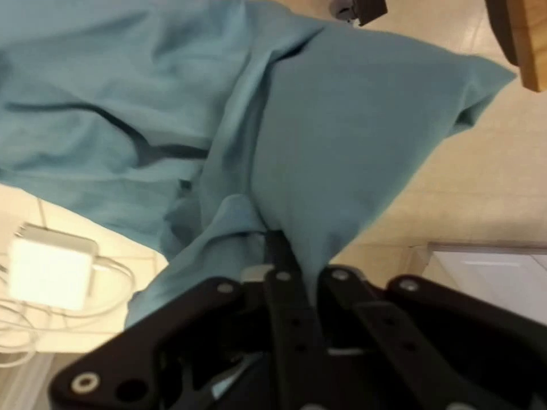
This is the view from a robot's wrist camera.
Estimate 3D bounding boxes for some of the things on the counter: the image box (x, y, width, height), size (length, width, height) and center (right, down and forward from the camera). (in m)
1. white power adapter: [9, 224, 90, 86], [0.081, 0.079, 0.031], [-0.228, 0.065, 0.411] m

